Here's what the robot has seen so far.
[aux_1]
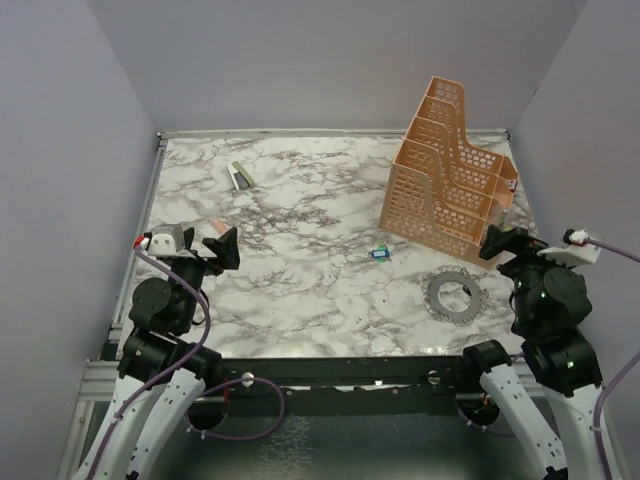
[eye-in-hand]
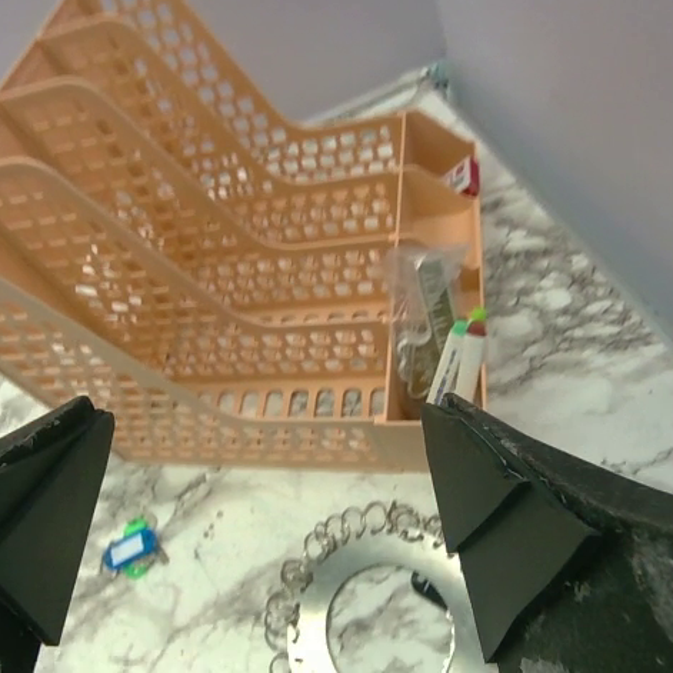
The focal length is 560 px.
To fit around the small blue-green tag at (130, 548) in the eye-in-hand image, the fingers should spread 4.7 centimeters.
